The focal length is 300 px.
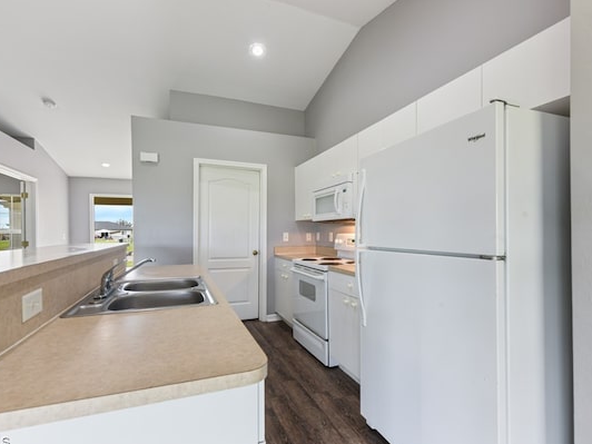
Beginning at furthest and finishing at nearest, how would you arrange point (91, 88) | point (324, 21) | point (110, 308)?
point (91, 88), point (324, 21), point (110, 308)

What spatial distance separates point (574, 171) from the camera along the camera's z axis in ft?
3.65

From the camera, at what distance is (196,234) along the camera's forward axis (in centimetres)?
354

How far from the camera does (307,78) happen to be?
12.6 feet

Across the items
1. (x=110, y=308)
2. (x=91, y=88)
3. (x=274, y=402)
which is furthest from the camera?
(x=91, y=88)

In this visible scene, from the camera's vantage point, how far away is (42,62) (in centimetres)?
322

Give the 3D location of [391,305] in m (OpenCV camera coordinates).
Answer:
(0.49, 0.43, 1.60)

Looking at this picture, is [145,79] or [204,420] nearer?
[204,420]

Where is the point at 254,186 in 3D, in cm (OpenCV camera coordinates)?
(-55, -47, 392)

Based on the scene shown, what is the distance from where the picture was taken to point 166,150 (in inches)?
133

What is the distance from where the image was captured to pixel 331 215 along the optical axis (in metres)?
3.06

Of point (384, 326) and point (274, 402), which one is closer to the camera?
point (384, 326)

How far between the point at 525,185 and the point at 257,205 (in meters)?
3.09

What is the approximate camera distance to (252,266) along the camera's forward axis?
389 centimetres

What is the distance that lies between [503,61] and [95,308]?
228cm

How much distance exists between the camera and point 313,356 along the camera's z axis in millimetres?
2845

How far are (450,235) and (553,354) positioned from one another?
0.59 meters

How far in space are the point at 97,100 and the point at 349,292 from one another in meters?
4.06

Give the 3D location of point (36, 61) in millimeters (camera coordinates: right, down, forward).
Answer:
(-2847, -1754, 3202)

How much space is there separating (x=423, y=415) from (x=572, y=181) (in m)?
1.15

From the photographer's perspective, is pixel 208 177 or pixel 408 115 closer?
pixel 408 115

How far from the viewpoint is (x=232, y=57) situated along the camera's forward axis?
3365 mm

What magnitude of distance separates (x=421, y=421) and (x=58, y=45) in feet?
14.3
